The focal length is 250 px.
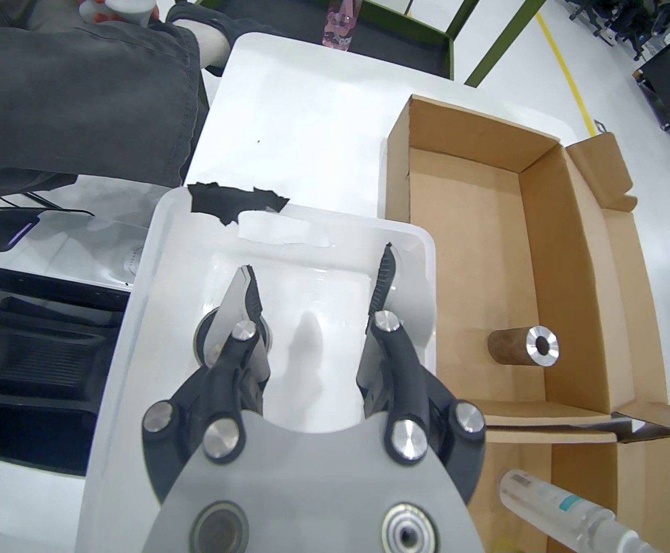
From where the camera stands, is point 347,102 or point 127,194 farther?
point 127,194

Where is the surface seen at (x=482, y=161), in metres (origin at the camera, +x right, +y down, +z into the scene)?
(0.215, -0.147, 0.346)

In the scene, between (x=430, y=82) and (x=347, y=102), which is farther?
(x=430, y=82)

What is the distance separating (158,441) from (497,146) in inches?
16.60

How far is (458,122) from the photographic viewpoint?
0.295 metres

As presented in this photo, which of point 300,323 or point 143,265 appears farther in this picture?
point 300,323

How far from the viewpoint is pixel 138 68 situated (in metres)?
0.313

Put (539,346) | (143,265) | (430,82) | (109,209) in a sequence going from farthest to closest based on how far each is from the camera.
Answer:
(109,209), (430,82), (539,346), (143,265)

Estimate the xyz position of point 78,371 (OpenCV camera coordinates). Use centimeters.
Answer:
(-49.2, 20.8, 45.6)

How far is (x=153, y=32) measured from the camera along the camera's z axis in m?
0.336

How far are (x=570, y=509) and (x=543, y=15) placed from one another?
361.0cm

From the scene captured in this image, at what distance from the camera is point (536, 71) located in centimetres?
163.4

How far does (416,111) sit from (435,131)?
41mm

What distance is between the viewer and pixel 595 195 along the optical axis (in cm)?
36.9

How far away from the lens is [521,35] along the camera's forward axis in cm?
176.8

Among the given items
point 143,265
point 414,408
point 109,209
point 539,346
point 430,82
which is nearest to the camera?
point 414,408

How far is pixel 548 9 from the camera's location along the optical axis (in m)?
2.129

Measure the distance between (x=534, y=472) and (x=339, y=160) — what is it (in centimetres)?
42.1

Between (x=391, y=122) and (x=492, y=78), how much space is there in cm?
174.9

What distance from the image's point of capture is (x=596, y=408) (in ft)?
0.721

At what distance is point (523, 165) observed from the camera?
345 mm

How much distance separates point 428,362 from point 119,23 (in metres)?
0.546

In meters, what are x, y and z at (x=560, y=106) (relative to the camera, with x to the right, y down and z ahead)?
(1.563, -1.079, 1.563)
